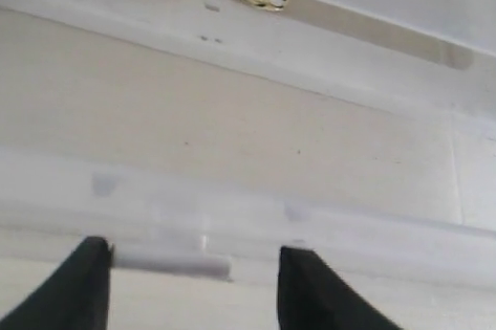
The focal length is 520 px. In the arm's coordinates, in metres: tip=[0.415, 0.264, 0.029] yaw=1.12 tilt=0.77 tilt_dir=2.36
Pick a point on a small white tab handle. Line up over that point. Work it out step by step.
Small white tab handle: at (171, 265)
Going straight down, the gripper lands at: (159, 287)
Error right in the image: about 0.004 m
Error up in the image: about 0.006 m
Image right, in the arm's axes = (cos(yaw), sin(yaw)) = (cos(1.12), sin(1.12)) = (0.436, 0.900)
Image up, in the arm's axes = (-sin(yaw), cos(yaw)) = (-0.900, 0.436)
Move = error right * image right + error up * image up = 0.004 * (0.436, 0.900) + 0.006 * (-0.900, 0.436) = (-0.004, 0.006) m
New position = tip + move = (0.415, 0.264) + (-0.004, 0.006) = (0.411, 0.270) m
Length of the move = sqrt((-0.004)^2 + 0.006^2) = 0.007 m
Already lined up (within 0.02 m)? 0.007 < 0.02, so yes
